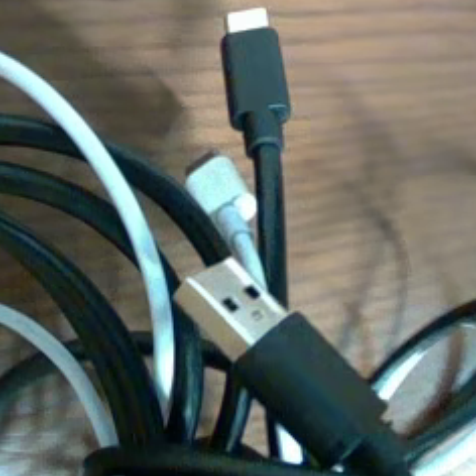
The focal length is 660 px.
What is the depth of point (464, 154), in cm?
18.6
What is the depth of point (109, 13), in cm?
12.9
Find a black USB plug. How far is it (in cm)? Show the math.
Position in the image: (321, 400)
Opposite edges: (267, 407), (329, 344)
Size in the image = √((329 - 267)² + (407 - 344)²) = 88 px
Physical size ≈ 1.3 cm
Depth = focal length × physical size / size in the image = 660 × 1.3 / 88 = 9.8 cm
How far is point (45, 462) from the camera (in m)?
0.138
